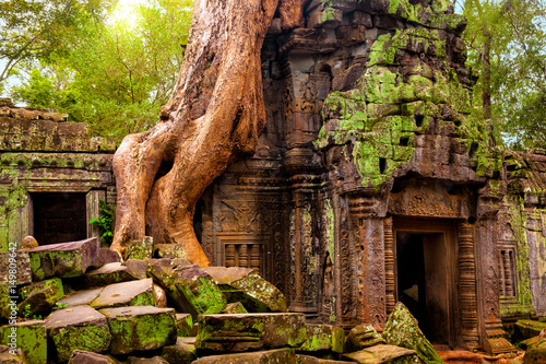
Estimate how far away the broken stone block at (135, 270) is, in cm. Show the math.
Opposite edges: (125, 265), (148, 265)
True size ≈ 23.2 cm
Size in pixels = 148 - 125 = 23 px
Focal length ≈ 550 px
Depth = focal length · true size / size in pixels = 550 · 23.2 / 23 = 554.8 cm
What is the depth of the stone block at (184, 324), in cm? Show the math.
Opposite edges: (184, 313), (184, 336)
True size ≈ 19.6 cm
Size in pixels = 336 - 313 = 23 px
Depth = focal length · true size / size in pixels = 550 · 19.6 / 23 = 468.7 cm
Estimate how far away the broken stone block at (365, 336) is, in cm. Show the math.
Opposite edges: (345, 350), (385, 340)
True size ≈ 37.9 cm
Size in pixels = √((385 - 345)² + (350 - 340)²) = 41 px
Depth = focal length · true size / size in pixels = 550 · 37.9 / 41 = 508.4 cm
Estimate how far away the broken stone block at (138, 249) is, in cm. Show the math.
Opposite edges: (125, 248), (153, 248)
True size ≈ 32.4 cm
Size in pixels = 153 - 125 = 28 px
Depth = focal length · true size / size in pixels = 550 · 32.4 / 28 = 636.4 cm
